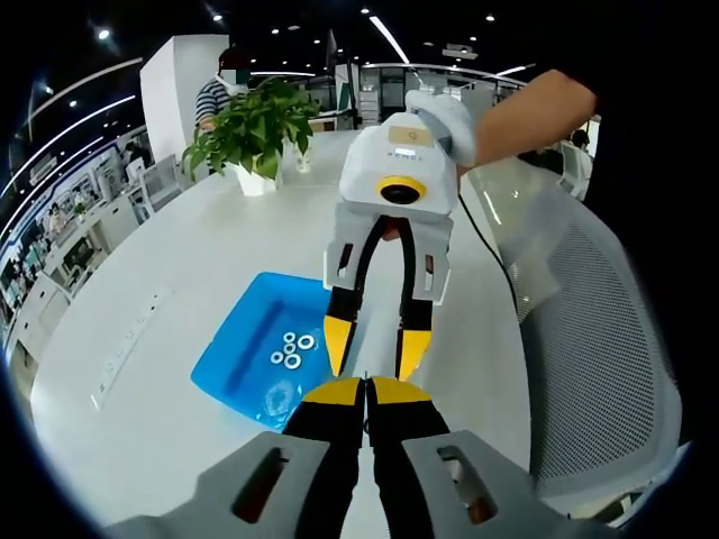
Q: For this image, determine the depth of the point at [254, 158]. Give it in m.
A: Roughly 0.509 m
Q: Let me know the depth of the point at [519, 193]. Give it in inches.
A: Roughly 101.8 in
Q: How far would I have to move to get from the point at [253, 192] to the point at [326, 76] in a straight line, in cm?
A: Roughly 592.4 cm
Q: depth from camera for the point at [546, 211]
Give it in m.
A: Roughly 0.299 m
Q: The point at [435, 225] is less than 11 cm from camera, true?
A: No
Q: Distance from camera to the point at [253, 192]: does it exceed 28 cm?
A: Yes
